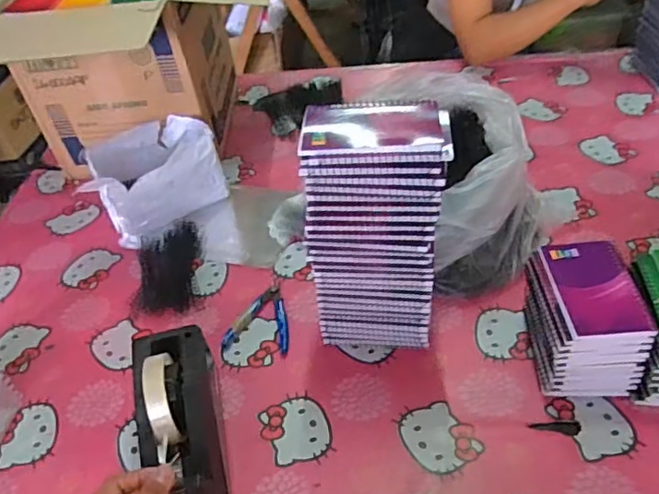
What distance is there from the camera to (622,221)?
83.8 cm

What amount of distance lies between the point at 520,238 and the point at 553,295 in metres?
0.192

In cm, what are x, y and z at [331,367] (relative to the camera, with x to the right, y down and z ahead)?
(0.2, 14.7, 70.6)

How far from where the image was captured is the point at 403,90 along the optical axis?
94.6cm

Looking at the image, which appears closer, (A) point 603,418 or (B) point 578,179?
(A) point 603,418

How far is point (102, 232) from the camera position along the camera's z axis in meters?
0.953

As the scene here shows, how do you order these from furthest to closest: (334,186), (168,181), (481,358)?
(168,181), (481,358), (334,186)

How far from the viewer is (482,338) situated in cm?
71.4

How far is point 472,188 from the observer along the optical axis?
26.67 inches

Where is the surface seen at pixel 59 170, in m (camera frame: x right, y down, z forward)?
(-0.497, -0.140, 1.082)

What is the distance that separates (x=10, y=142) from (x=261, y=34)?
3.751 feet

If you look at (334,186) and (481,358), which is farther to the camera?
(481,358)

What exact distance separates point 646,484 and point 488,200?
1.122 ft

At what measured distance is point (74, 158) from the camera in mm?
1038

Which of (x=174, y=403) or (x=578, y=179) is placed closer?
(x=174, y=403)

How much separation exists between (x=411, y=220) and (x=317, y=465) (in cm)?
27.9

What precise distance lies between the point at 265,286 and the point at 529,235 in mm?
373

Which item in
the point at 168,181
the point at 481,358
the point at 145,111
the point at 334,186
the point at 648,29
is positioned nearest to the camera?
the point at 334,186

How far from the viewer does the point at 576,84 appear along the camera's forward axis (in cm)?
114.1

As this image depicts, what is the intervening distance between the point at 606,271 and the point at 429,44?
3.406 ft

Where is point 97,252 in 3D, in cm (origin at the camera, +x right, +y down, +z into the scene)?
(-36.6, 1.0, 92.3)

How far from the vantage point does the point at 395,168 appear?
0.542m

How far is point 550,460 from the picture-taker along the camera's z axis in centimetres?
59.1
